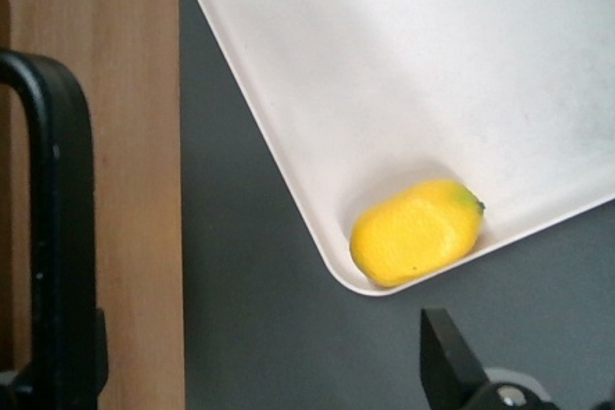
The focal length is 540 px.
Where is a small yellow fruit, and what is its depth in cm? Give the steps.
Location: (419, 230)
Opposite edges: (355, 262), (478, 201)
Apparent size = sqrt((478 - 355)^2 + (262 - 201)^2) = 137 px
Actual size ≈ 8.0 cm
Distance from the camera = focal length * actual size / apparent size = 540 * 8.0 / 137 = 31.5 cm
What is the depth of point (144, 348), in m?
0.186
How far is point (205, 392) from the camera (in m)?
0.405
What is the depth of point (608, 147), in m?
0.312
